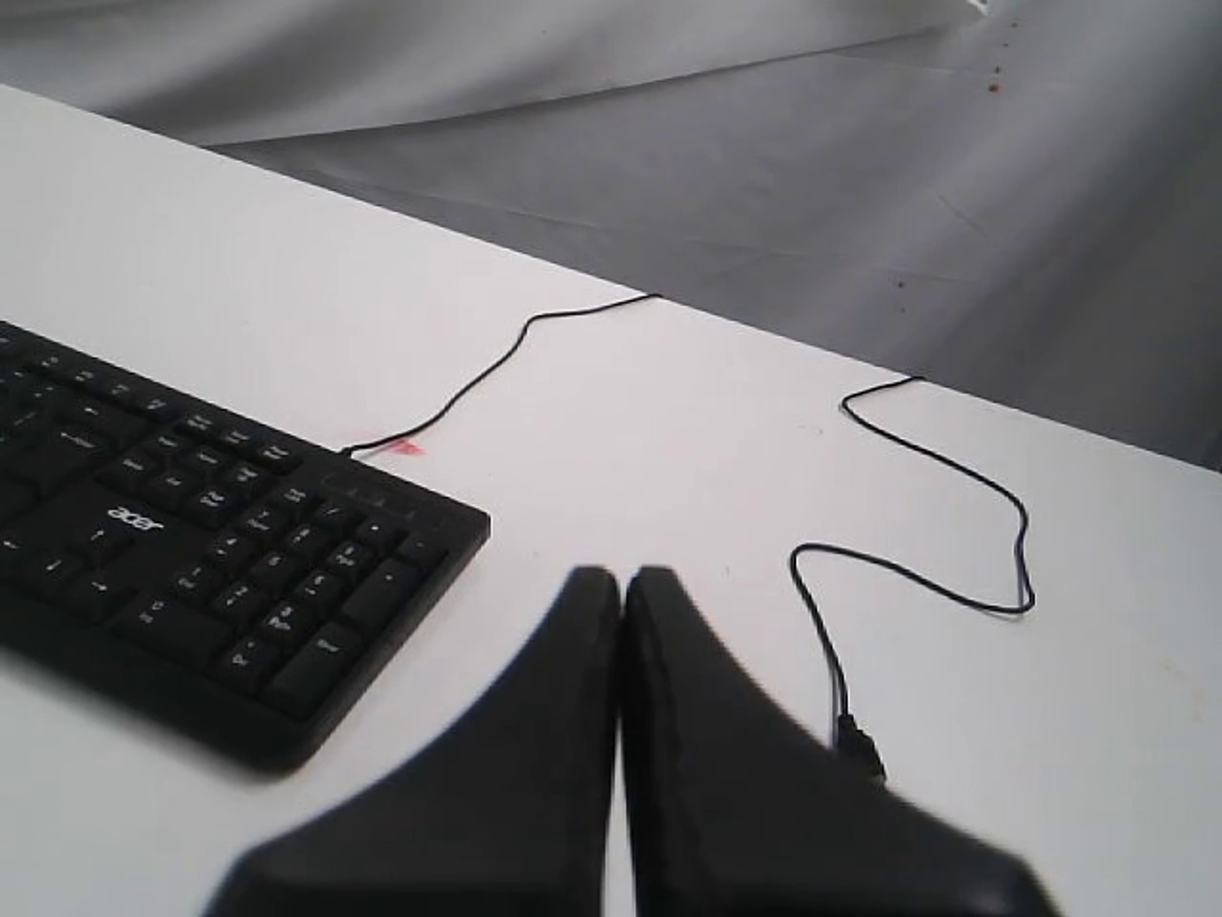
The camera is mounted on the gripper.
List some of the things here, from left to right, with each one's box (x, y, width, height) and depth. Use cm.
- black keyboard: [0, 323, 491, 447]; 34.1 cm
- black USB cable: [789, 376, 248, 403]; 34.9 cm

